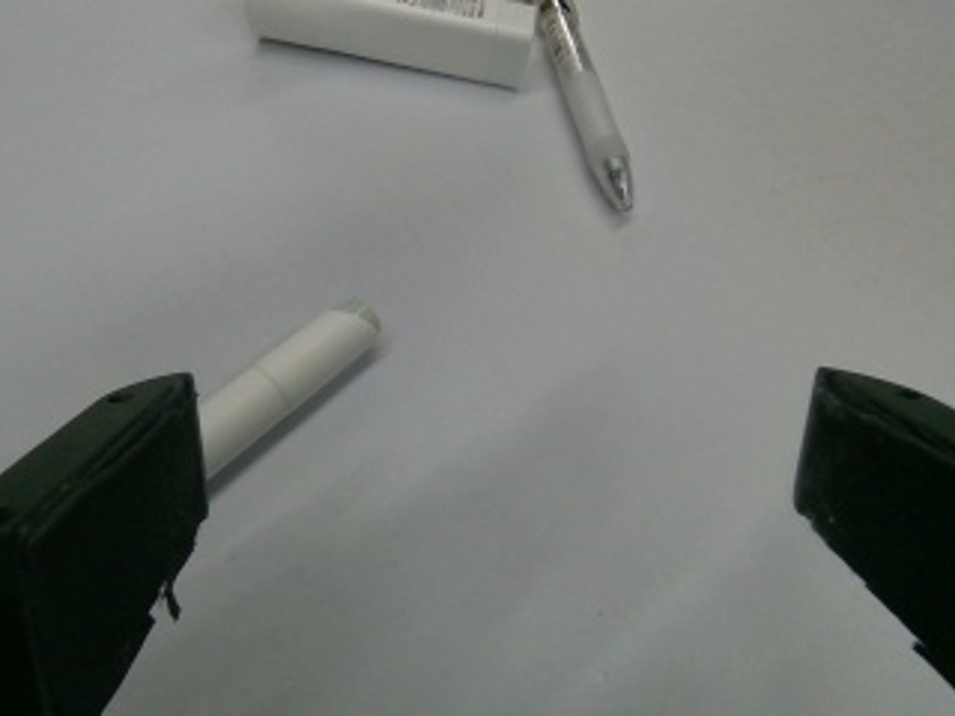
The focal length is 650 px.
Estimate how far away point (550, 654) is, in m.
0.119
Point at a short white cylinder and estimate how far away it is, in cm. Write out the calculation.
Position in the image: (293, 371)
Endpoints: (263, 360), (300, 406)
Span in the image = √((300 − 263)² + (406 − 360)²) = 59 px
Real span ≈ 1.2 cm
Distance from the camera = focal length × real span ÷ span in the image = 650 × 1.2 ÷ 59 = 13.2 cm
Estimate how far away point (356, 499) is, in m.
0.131
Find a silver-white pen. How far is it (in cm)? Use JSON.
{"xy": [592, 120], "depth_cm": 19.6}
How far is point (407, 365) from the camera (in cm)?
15.0
